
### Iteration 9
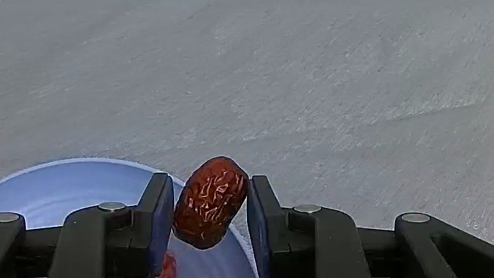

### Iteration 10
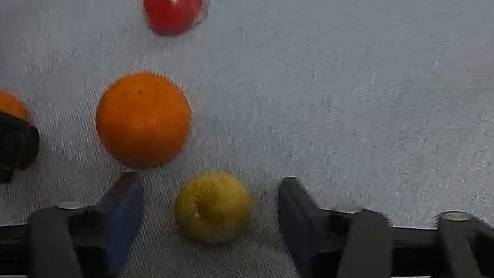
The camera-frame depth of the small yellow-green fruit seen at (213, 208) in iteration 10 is 16.8 centimeters.
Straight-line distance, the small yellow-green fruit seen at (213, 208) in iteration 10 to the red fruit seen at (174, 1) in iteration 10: 10.9 centimeters.
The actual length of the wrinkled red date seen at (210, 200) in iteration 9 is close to 2.9 centimeters.
